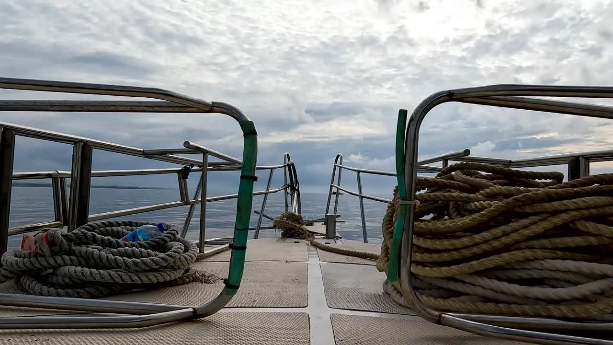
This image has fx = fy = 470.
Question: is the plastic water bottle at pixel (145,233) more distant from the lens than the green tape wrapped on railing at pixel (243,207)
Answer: yes

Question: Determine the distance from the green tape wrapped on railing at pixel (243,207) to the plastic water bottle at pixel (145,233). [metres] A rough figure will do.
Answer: That's roughly 0.83 m.

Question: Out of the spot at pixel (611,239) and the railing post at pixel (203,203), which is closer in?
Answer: The spot at pixel (611,239) is closest.

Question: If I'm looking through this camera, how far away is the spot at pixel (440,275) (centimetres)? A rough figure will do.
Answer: It's roughly 163 cm from the lens.

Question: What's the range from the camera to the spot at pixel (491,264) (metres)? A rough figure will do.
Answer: 1.58 m, roughly.

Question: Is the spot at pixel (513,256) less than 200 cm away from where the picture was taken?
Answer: yes

